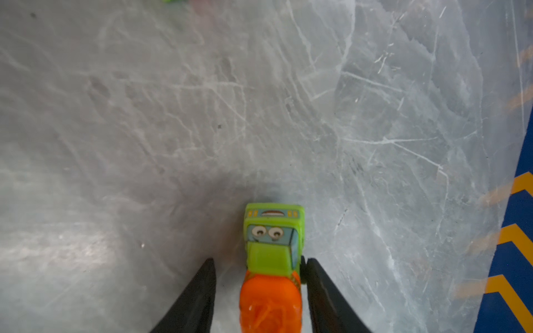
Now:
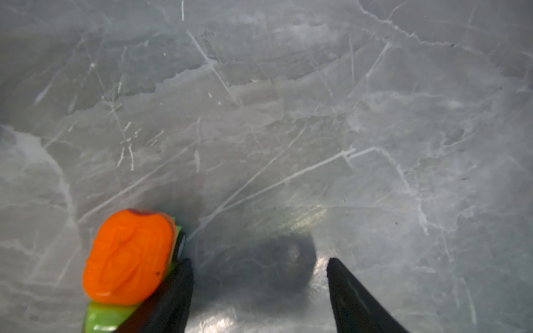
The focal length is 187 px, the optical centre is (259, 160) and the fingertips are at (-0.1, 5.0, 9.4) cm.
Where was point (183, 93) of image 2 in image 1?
[417, 58]
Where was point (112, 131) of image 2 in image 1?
[384, 38]
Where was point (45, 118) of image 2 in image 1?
out of view
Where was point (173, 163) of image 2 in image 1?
[393, 92]
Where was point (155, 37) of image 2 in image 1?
[427, 10]
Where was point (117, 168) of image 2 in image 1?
[373, 63]
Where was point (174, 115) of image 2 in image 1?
[407, 65]
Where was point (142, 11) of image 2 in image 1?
out of view
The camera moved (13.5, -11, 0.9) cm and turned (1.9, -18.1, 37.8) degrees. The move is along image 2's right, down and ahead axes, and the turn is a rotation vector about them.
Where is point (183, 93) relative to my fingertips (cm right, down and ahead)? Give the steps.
Same point in image 1: (417, 58)
Lens distortion: small
Without the rotation = (417, 58) rotated by (-1.9, 18.1, -37.8) degrees = (402, -81)
Shift in x = 402 - 183 = 219 px
Pixels from centre = 402 - 259 = 143 px
Depth = (focal length * move right - pixels from centre * move ahead) / shift = (187 * 13.5 - 143 * 0.9) / 219 = (2524.5 - 128.7) / 219 = 2395.8 / 219 = 10.9 cm
Right of the camera ≈ -4.4 cm
Down from the camera ≈ -3.7 cm
Offset = (right, down, depth) - fingertips = (-4.4, -3.7, 10.9) - (-0.1, 5.0, 9.4) = (-4.3, -8.7, 1.5) cm
Between the fingers? no
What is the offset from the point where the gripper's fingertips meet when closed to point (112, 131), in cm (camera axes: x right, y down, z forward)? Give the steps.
Same point in image 1: (384, 38)
Lens distortion: small
Without the rotation = (384, 38) rotated by (-1.9, 18.1, -37.8) degrees = (348, -58)
Shift in x = 348 - 112 = 236 px
Pixels from centre = 348 - 259 = 89 px
Depth = (focal length * move right - pixels from centre * move ahead) / shift = (187 * 13.5 - 89 * 0.9) / 236 = (2524.5 - 80.1) / 236 = 2444.4 / 236 = 10.4 cm
Right of the camera = (x - centre x) * depth / focal length = (112 - 259) * 10.4 / 187 = -8.2 cm
Down from the camera = (y - centre y) * depth / focal length = (131 - 160) * 10.4 / 187 = -1.6 cm
Offset = (right, down, depth) - fingertips = (-8.2, -1.6, 10.4) - (-0.1, 5.0, 9.4) = (-8.1, -6.6, 1.0) cm
Between the fingers? no
